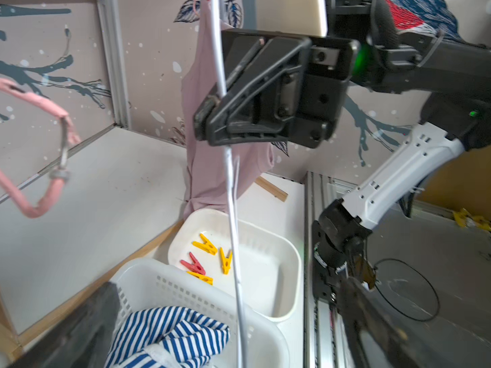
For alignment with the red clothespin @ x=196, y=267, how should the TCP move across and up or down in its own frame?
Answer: 58mm to the left / 300mm down.
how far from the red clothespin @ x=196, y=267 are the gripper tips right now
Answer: Roughly 400mm.
